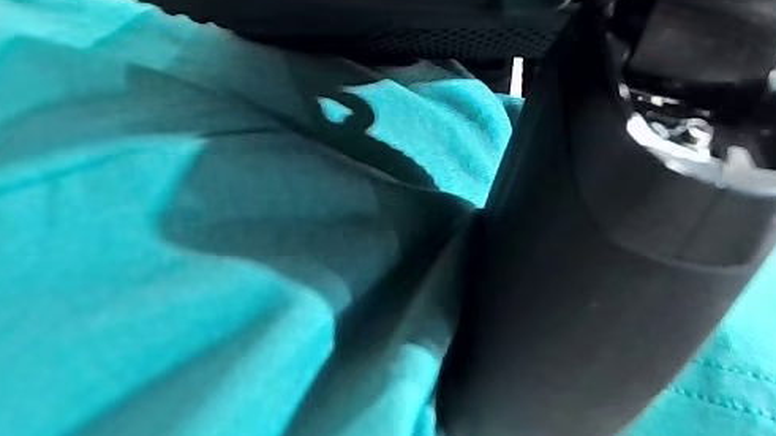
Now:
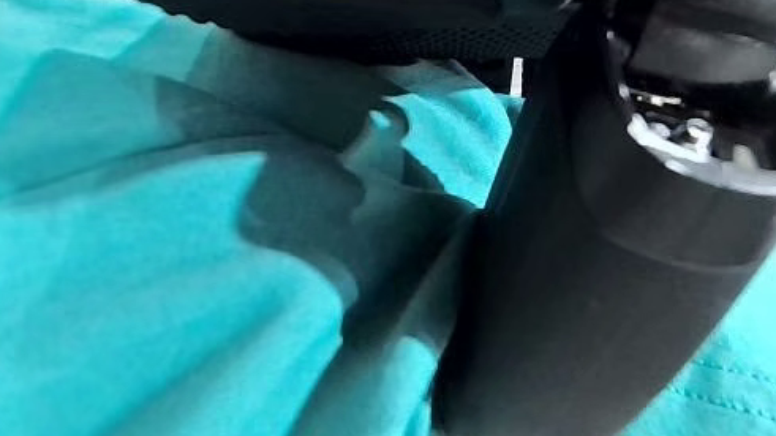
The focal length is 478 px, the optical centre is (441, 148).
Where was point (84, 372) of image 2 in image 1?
moved
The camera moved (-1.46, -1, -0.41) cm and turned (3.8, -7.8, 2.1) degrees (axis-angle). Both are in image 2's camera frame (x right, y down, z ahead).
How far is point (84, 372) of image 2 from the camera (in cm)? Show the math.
Same point in image 1: it moved, so can't triangulate
Depth by eye ≈ 6.3 cm
